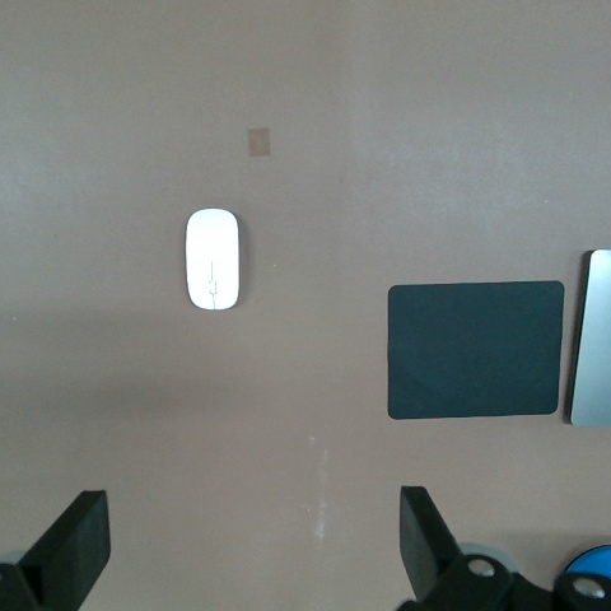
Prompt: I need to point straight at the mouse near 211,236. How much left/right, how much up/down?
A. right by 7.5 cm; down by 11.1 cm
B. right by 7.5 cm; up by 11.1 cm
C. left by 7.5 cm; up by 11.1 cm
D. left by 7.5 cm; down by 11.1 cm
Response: C. left by 7.5 cm; up by 11.1 cm

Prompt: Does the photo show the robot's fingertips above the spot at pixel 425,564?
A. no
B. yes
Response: B. yes

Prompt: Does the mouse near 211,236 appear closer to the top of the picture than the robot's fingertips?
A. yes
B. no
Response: A. yes

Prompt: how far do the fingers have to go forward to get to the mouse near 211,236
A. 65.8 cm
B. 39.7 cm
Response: B. 39.7 cm

